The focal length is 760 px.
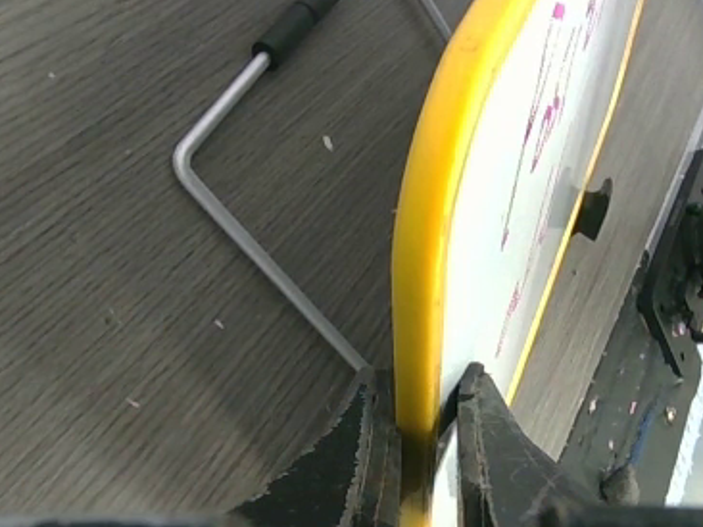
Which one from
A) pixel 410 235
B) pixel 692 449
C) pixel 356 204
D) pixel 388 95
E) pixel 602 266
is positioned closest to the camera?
pixel 410 235

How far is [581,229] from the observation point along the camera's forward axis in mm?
360

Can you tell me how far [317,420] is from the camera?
9.67 inches

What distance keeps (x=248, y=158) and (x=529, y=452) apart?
0.165 metres

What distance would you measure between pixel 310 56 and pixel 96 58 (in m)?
0.081

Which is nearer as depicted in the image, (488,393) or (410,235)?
(410,235)

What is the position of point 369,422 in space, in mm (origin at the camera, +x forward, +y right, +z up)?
(115, 3, -24)

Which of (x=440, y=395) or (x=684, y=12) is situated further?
(x=684, y=12)

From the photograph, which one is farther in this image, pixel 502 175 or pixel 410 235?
pixel 502 175

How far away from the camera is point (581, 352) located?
1.258 feet

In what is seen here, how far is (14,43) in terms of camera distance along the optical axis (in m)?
0.195

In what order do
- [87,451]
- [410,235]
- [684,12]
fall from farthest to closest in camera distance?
[684,12], [87,451], [410,235]

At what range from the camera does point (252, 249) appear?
0.769 ft

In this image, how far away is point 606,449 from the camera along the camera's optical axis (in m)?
0.387

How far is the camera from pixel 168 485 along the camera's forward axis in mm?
204

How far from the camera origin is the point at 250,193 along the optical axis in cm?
24.1

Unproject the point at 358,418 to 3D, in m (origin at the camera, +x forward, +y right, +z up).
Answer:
(0.117, 0.001, -0.024)

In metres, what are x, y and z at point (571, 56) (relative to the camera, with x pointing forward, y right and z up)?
(0.149, 0.044, 0.041)

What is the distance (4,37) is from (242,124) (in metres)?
0.070

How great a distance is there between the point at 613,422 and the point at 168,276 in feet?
0.919

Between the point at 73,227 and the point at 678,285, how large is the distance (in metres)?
0.394

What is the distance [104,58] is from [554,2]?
14.0 cm

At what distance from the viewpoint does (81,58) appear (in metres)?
0.207
